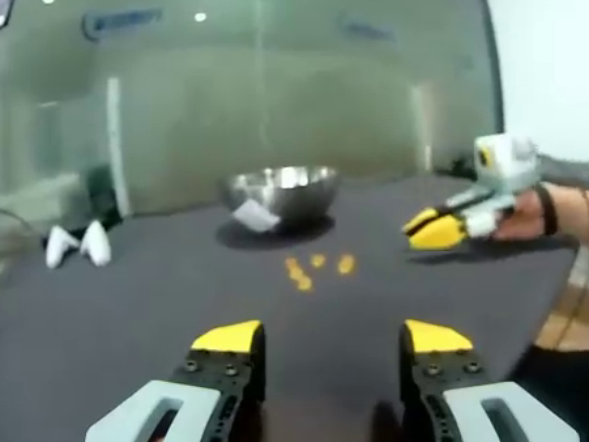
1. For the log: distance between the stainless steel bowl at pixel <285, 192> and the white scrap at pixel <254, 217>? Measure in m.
0.064
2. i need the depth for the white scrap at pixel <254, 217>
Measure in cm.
39.9
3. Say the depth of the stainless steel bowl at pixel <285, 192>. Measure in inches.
14.5
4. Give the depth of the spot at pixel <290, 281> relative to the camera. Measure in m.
0.304
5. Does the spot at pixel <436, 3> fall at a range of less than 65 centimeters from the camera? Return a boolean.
false
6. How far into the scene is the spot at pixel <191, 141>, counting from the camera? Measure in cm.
68.5
